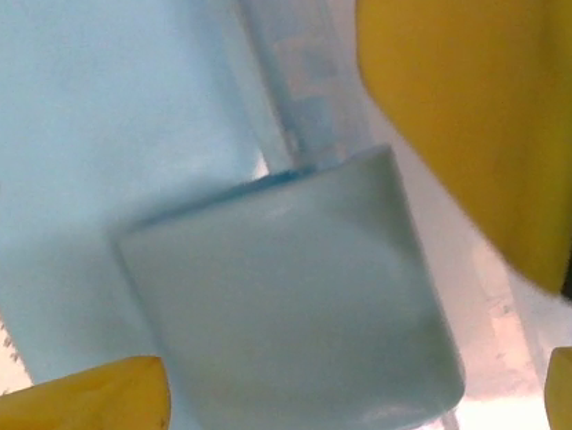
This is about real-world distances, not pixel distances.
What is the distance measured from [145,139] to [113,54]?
0.050 ft

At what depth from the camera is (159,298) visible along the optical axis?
0.10 metres

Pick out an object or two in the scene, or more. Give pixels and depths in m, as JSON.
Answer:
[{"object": "clasp", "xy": [288, 312], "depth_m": 0.093}]

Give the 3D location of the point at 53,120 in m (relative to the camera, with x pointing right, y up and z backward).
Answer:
(-0.039, 0.016, -0.095)

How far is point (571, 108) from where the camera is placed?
40 mm

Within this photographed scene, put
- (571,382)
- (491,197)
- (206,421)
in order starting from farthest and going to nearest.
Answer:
(206,421) > (571,382) > (491,197)

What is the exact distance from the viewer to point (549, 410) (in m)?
0.09

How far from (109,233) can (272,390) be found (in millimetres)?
41

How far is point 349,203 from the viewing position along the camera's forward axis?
0.09m

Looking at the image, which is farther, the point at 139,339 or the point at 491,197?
the point at 139,339

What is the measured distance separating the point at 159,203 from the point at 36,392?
35 millimetres

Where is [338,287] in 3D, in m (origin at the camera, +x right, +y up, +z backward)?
(0.009, -0.012, -0.090)

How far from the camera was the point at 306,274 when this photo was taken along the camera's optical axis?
9.1 cm

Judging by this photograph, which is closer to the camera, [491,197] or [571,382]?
[491,197]

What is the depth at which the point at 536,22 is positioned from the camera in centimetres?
4.0

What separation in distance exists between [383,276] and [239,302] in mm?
25

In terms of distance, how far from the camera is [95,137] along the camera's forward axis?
96 mm

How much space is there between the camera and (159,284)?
97mm
